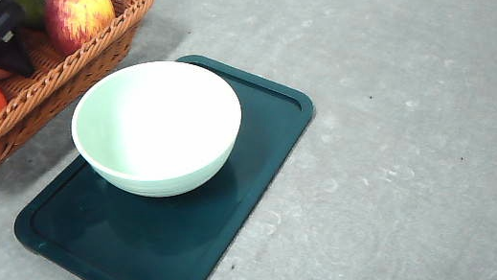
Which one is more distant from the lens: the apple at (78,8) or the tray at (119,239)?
The apple.
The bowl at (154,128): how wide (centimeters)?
Approximately 12.8 centimeters.
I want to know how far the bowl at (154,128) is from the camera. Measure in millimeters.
Approximately 395 millimeters.
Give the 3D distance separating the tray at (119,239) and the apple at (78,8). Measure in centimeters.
Approximately 23.0 centimeters.
